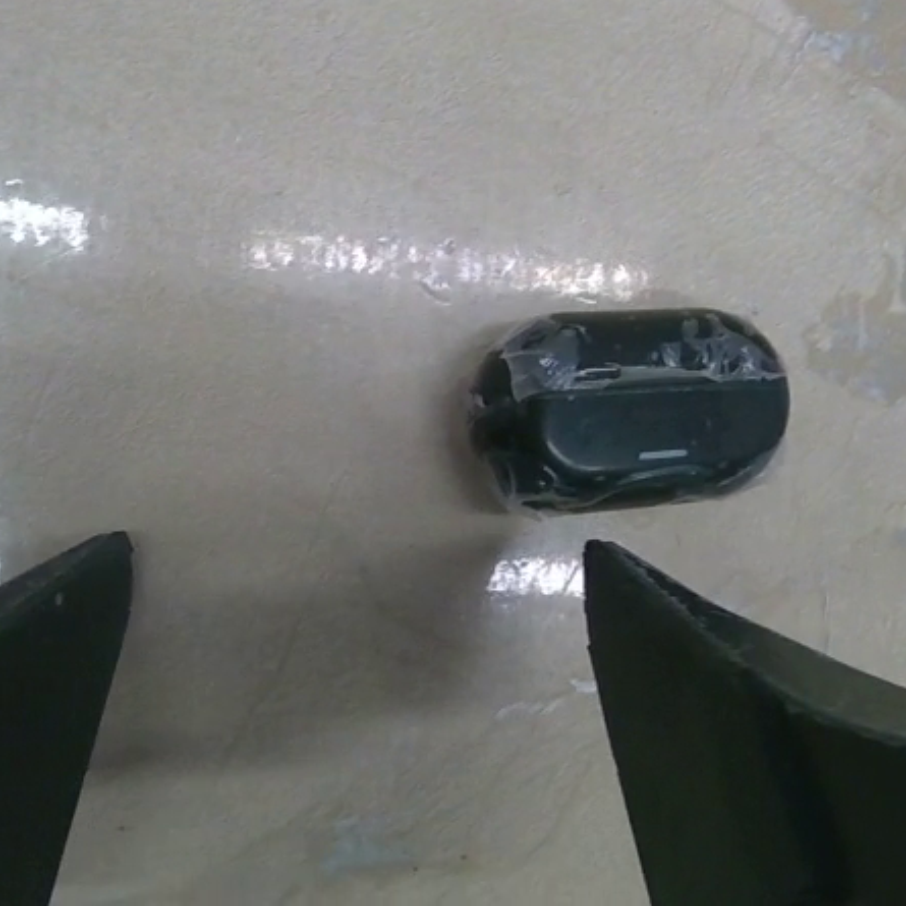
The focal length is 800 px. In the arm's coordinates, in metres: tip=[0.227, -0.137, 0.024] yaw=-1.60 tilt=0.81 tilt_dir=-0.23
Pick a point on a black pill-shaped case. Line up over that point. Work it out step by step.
Black pill-shaped case: pixel (654, 406)
Spot straight below the gripper: (342, 540)
Offset right in the image ≈ 0.054 m
Offset up in the image ≈ 0.029 m
Image right, in the arm's axes = (cos(yaw), sin(yaw)) = (cos(-1.60), sin(-1.60)) = (-0.029, -1.000)
Image up, in the arm's axes = (-sin(yaw), cos(yaw)) = (1.000, -0.029)
Move = offset right * image right + offset up * image up = 0.054 * (-0.029, -1.000) + 0.029 * (1.000, -0.029) = (0.027, -0.055) m
Goal = tip + move = (0.227, -0.137) + (0.027, -0.055) = (0.254, -0.192) m
Length of the move = sqrt(0.027^2 + (-0.055)^2) = 0.061 m
Lined up already (within 0.02 m)? 0.061 >= 0.02, so no
